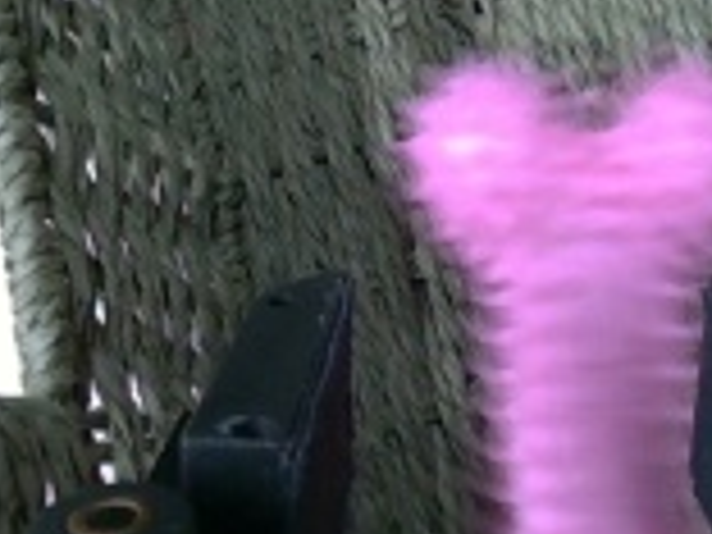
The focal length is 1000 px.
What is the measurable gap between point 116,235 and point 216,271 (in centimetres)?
3.6

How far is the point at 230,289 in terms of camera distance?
182mm

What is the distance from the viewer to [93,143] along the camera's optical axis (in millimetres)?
146

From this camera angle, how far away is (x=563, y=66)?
17.6cm

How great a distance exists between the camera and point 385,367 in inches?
7.09

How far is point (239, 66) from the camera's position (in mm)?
194

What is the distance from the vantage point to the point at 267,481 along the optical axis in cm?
7.1

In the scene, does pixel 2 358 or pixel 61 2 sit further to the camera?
pixel 2 358

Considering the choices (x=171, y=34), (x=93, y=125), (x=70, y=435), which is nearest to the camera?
(x=70, y=435)

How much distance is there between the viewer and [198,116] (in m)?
0.19

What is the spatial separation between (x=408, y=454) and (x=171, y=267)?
0.177 ft

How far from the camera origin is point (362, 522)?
0.18 metres

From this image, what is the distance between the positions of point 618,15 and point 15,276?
0.11 metres

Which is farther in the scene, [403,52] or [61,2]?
[403,52]

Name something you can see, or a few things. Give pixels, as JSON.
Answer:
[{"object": "pink bone-shaped toy", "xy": [595, 463]}]

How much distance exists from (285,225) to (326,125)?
20mm

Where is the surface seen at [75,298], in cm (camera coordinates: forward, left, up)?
(12.7, 3.5, -0.4)

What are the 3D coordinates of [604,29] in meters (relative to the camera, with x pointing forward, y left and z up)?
(0.174, -0.044, 0.042)
